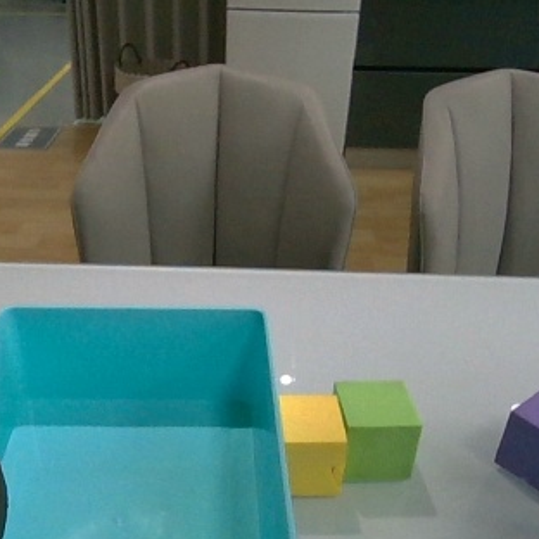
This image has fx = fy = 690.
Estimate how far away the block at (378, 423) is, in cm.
57.0
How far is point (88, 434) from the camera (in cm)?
61.9
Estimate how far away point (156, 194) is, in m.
1.06
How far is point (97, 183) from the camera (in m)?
1.03
